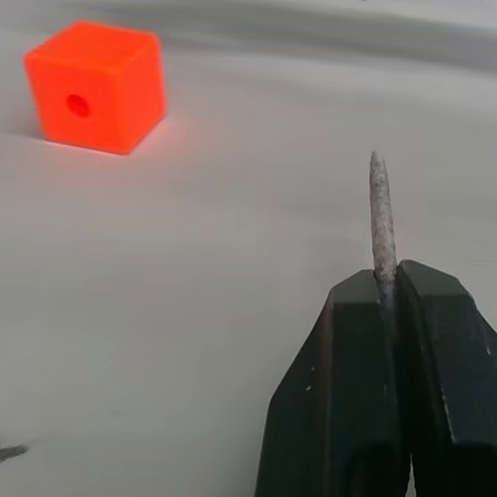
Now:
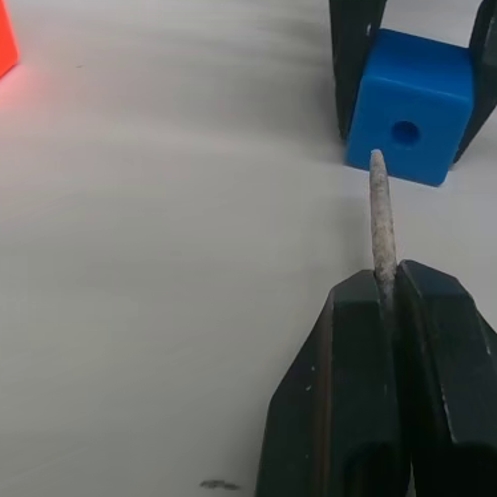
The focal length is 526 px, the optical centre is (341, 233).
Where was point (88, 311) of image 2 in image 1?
[237, 327]
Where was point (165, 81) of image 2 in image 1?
[285, 132]
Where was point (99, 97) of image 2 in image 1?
[231, 146]
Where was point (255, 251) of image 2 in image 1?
hidden
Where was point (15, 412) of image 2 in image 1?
[185, 405]
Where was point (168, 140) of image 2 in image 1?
[291, 184]
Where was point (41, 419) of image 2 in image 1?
[206, 413]
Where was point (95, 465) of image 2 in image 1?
[251, 454]
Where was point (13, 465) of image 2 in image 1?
[187, 448]
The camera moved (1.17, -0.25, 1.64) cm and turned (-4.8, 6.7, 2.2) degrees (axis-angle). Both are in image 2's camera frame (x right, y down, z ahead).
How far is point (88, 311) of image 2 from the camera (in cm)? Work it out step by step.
Same point in image 1: (237, 327)
Lens distortion: small
Without the rotation = (237, 327) rotated by (4.8, -6.7, -2.2) degrees = (176, 289)
Shift in x = 176 - 88 = 88 px
Pixels from centre = 176 - 341 = -165 px
Depth = (focal length * move right - pixels from centre * move ahead) / shift = (526 * 1.17 - (-165) * 1.64) / 88 = (615.42 - (-270.6)) / 88 = 886.02 / 88 = 10.1 cm
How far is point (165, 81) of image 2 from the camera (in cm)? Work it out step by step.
Same point in image 1: (285, 132)
Lens distortion: small
Without the rotation = (285, 132) rotated by (4.8, -6.7, -2.2) degrees = (215, 86)
Shift in x = 215 - 165 = 50 px
Pixels from centre = 215 - 341 = -126 px
Depth = (focal length * move right - pixels from centre * move ahead) / shift = (526 * 1.17 - (-126) * 1.64) / 50 = (615.42 - (-206.64)) / 50 = 822.06 / 50 = 16.4 cm
